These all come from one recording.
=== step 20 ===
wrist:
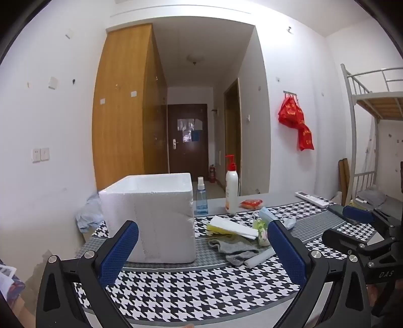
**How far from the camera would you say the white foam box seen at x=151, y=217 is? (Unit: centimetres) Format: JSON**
{"result_cm": 26.2}

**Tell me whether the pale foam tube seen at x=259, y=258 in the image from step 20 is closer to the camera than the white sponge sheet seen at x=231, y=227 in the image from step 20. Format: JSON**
{"result": true}

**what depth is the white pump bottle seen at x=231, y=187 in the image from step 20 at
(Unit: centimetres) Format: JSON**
{"result_cm": 50.0}

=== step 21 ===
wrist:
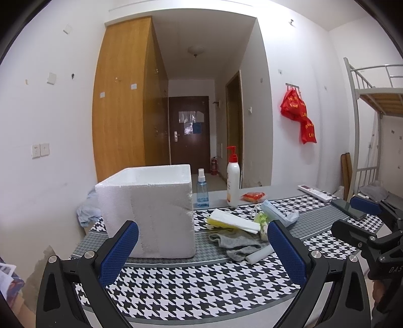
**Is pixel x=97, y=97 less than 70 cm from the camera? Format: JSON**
{"result": false}

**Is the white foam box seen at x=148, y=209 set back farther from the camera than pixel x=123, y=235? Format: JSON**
{"result": true}

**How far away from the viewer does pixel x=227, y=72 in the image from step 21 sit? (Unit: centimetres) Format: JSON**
{"result_cm": 257.5}

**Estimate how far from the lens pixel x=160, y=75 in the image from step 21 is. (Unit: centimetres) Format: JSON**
{"result_cm": 216.3}

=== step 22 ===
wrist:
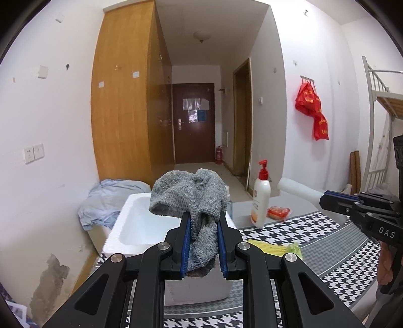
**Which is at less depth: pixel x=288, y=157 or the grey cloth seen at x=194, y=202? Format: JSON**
{"result": "grey cloth seen at x=194, y=202"}

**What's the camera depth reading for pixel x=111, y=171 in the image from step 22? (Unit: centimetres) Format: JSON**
{"result_cm": 134.6}

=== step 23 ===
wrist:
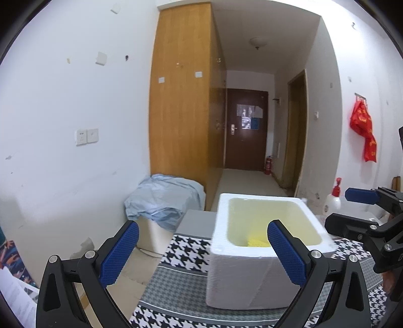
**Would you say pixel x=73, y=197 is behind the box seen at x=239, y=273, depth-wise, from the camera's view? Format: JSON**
{"result": true}

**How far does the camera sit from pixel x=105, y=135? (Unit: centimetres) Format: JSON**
{"result_cm": 86.8}

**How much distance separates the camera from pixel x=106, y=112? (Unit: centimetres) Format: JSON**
{"result_cm": 83.6}

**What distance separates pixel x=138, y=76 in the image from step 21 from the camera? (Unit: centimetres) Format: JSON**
{"result_cm": 120.8}

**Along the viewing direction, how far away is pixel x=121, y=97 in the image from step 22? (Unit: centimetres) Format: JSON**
{"result_cm": 117.3}

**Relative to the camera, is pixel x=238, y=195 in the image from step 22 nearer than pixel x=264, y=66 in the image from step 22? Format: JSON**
{"result": false}

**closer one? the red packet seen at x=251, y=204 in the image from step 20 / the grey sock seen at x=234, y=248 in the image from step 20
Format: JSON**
{"result": "grey sock"}

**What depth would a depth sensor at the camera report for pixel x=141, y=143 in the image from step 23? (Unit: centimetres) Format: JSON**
{"result_cm": 131.6}

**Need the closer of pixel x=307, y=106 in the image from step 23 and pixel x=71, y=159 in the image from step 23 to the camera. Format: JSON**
{"result": "pixel x=71, y=159 in the image from step 23"}

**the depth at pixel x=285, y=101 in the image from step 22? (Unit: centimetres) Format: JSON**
{"result_cm": 123.8}

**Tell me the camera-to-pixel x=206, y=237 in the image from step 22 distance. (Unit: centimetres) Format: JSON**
{"result_cm": 9.7}

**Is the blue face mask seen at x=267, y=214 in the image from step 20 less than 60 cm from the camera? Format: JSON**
{"result": true}

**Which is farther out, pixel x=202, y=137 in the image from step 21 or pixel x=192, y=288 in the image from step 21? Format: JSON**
{"result": "pixel x=202, y=137 in the image from step 21"}

